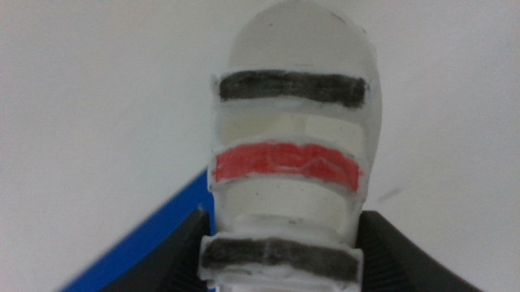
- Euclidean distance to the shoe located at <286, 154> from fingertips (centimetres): 4.4
